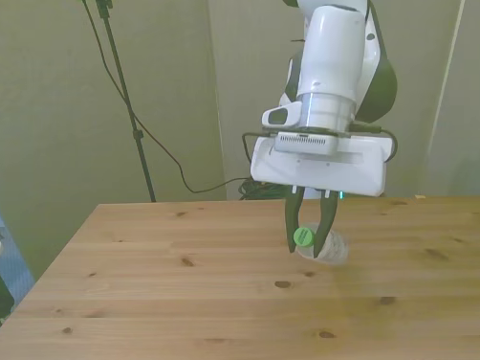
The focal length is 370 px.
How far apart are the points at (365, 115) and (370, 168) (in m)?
0.154
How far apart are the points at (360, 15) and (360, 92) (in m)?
0.110
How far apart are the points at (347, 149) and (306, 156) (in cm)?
6.0
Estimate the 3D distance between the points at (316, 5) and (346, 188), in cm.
39.3
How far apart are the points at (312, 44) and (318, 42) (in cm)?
1.2
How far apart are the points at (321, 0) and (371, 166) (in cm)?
37.3
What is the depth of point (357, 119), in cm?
62.8
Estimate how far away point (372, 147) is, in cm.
50.3
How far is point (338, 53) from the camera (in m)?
0.499
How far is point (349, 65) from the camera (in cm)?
50.5
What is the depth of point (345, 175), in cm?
51.8
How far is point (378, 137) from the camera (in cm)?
51.4
